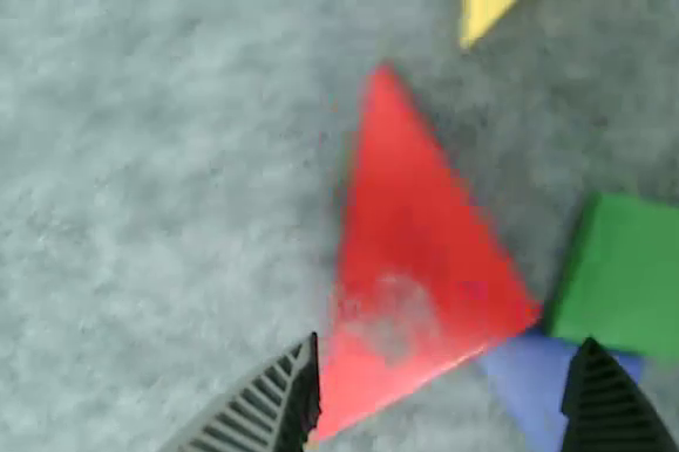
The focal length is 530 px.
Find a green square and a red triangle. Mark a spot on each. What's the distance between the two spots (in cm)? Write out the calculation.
Green square: pixel (650, 266), depth ≈ 13.0 cm
Red triangle: pixel (428, 281), depth ≈ 13.7 cm
Offset across the image ≈ 5.4 cm
Depth offset = 13.7 − 13.0 = 0.7 cm
Straight-line distance = √(offset across the image² + depth offset²) = √(5.4² + 0.7²) = 5.4 cm
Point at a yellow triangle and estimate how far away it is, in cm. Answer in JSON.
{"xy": [473, 16], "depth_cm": 12.2}
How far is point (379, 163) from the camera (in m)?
0.131
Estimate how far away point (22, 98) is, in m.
0.132
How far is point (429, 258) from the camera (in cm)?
13.6
